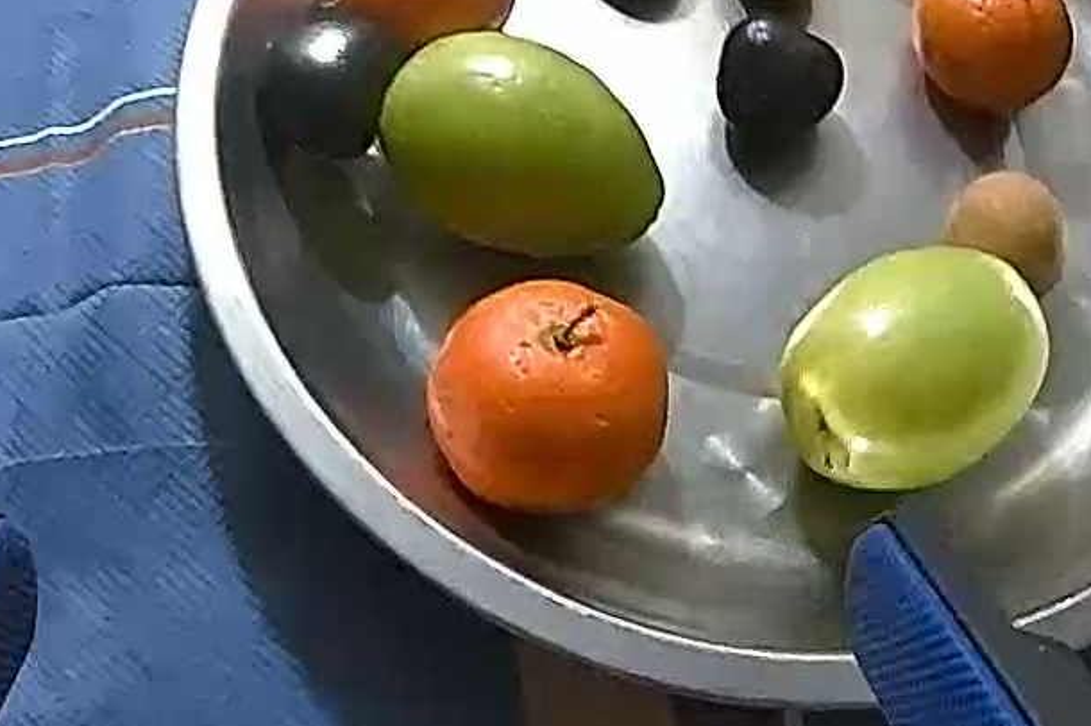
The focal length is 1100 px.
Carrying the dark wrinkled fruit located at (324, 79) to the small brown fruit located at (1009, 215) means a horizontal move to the right in the frame.
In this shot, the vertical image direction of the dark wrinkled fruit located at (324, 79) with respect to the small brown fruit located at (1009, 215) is up.
